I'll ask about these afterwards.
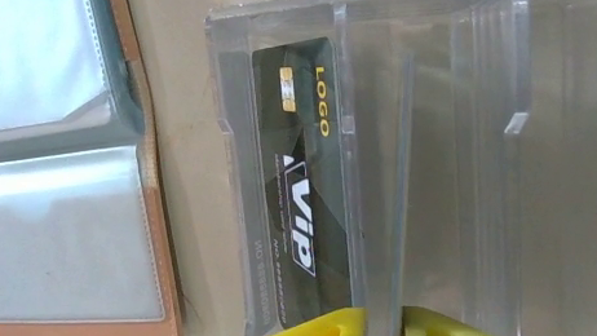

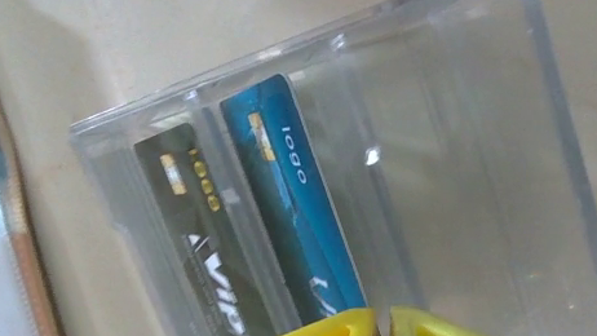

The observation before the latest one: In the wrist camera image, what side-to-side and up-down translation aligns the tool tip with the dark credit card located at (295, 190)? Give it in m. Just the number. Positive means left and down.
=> 0.022, -0.008
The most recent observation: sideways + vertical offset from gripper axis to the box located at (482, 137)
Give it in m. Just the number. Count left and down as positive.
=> -0.028, -0.011
